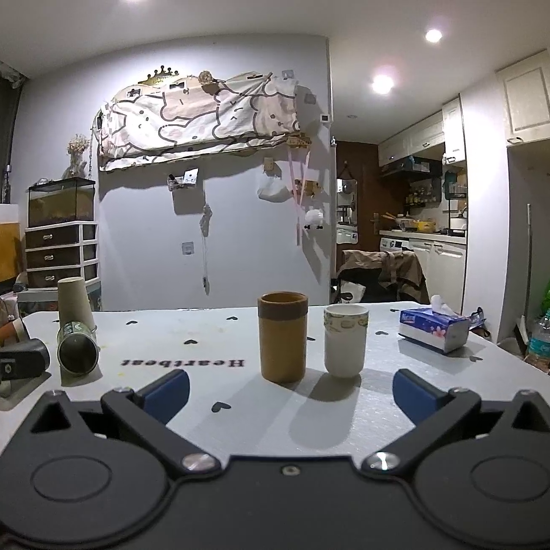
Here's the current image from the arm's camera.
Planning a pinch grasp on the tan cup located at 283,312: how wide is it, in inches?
Something like 2.5 inches.

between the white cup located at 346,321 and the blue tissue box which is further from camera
The farther one is the blue tissue box.

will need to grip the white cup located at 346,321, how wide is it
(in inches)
Looks like 2.2 inches.

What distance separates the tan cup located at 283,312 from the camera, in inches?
That's 16.2 inches.

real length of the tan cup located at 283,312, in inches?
About 5.2 inches.

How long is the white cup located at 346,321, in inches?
Roughly 4.2 inches at its longest.

